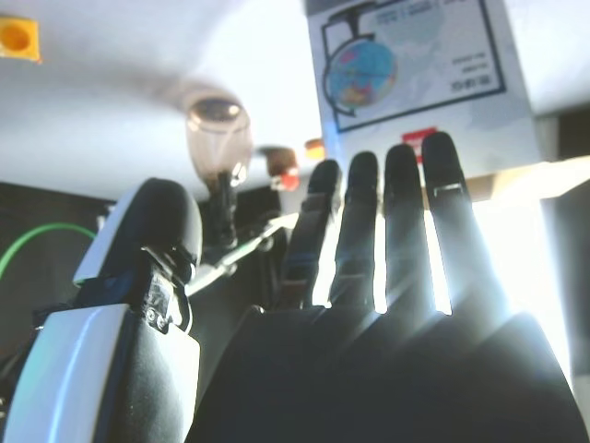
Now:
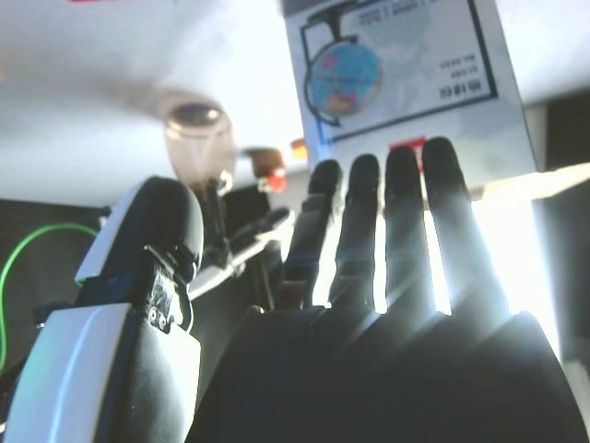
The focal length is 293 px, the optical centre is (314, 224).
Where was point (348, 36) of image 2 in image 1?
[365, 34]
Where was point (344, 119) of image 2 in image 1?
[359, 109]
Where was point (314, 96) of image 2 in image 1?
[332, 88]
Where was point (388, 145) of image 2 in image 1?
[401, 134]
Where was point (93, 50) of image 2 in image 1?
[128, 40]
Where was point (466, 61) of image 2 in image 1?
[476, 58]
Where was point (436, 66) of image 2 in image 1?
[448, 62]
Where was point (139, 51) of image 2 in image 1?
[170, 43]
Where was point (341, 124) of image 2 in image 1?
[356, 114]
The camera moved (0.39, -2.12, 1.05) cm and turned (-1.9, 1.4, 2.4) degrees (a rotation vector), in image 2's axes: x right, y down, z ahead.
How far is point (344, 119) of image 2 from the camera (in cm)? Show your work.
Match in image 1: (359, 109)
Lens distortion: small
Without the rotation = (359, 109) rotated by (1.9, -1.4, -2.4) degrees = (347, 96)
Disparity in y = 96 - 119 = -23 px
Pixels from centre = 96 - 224 = -128 px
Depth = (focal length · move down - pixels from centre · move ahead) / disparity = (293 · (-2.12) - (-128) · 1.05) / (-23) = (-621.16 - (-134.4)) / (-23) = -486.76 / (-23) = 21.2 cm
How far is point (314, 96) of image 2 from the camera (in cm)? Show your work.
Match in image 1: (332, 88)
Lens distortion: small
Without the rotation = (332, 88) rotated by (1.9, -1.4, -2.4) degrees = (319, 76)
Disparity in y = 76 - 96 = -20 px
Pixels from centre = 76 - 224 = -148 px
Depth = (focal length · move down - pixels from centre · move ahead) / disparity = (293 · (-2.12) - (-148) · 1.05) / (-20) = (-621.16 - (-155.4)) / (-20) = -465.76 / (-20) = 23.3 cm
